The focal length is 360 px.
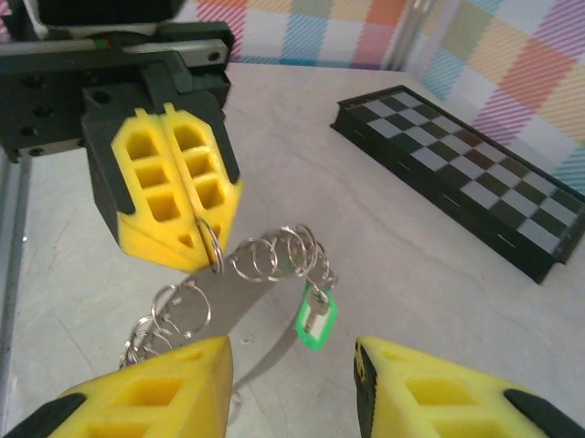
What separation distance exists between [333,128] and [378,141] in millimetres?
87

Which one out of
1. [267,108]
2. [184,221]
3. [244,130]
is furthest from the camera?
[267,108]

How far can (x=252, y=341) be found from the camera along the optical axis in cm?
29.7

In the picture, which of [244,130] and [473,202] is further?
[244,130]

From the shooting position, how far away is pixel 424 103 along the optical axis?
23.91 inches

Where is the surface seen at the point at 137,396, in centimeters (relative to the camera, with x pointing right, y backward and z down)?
(-3.0, -7.1, 3.5)

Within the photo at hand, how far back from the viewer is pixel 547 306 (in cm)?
39.9

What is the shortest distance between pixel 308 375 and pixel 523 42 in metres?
0.64

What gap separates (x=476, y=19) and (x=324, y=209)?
53.0 cm

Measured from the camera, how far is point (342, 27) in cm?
74.4

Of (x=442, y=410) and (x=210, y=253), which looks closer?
(x=442, y=410)

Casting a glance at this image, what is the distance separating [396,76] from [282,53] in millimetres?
252

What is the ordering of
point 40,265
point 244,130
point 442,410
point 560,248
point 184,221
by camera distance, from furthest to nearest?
point 244,130
point 560,248
point 40,265
point 184,221
point 442,410

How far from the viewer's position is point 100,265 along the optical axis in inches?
12.38

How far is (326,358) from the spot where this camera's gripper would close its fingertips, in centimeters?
22.6

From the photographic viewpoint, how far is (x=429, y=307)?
0.36 meters

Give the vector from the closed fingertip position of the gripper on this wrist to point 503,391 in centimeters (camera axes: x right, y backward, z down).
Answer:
(3.7, 2.9, -0.5)

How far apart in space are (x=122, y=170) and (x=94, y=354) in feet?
0.66

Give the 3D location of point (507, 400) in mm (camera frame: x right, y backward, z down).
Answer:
(37, -61, 31)

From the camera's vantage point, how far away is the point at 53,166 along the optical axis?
1.258ft

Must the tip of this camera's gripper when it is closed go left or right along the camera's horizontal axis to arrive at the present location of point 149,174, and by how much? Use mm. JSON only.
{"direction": "left", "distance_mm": 53}

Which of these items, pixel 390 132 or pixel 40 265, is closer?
pixel 40 265

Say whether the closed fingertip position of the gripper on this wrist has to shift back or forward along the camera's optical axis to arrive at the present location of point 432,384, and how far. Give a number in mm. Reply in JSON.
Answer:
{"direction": "back", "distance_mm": 22}

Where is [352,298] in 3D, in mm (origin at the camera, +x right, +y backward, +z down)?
(62, -349, 77)

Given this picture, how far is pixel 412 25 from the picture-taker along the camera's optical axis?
77.6cm

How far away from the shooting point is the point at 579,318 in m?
0.40

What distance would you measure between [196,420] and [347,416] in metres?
0.25
